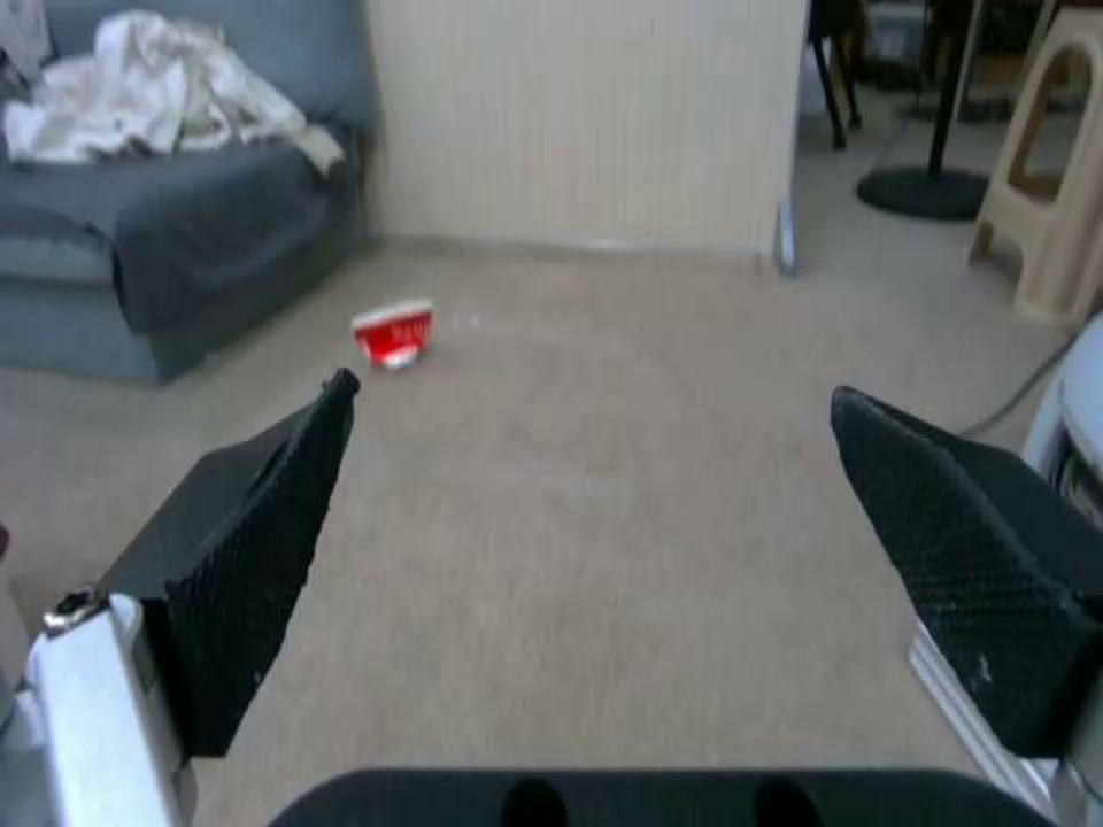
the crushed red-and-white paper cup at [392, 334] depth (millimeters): 1079
